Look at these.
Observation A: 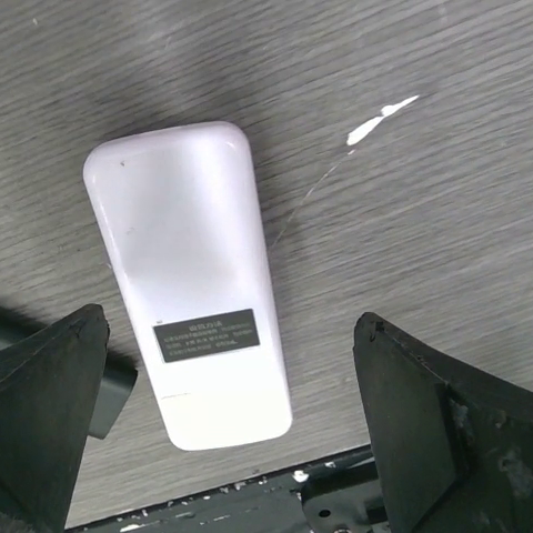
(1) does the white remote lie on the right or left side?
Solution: left
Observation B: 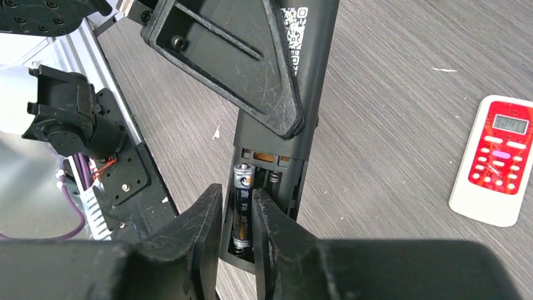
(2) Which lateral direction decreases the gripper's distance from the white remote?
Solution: right
